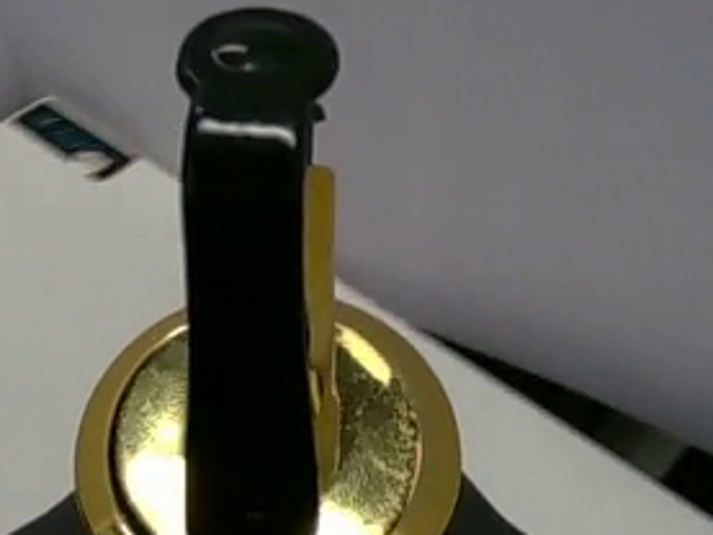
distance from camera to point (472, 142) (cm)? 53.8 centimetres
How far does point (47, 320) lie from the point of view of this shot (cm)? 62.4 centimetres
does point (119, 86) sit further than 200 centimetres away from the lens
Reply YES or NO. NO
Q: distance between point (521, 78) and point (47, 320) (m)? 0.326 metres
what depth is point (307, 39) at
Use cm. 7.9 centimetres
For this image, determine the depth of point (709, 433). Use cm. 54.5 centimetres
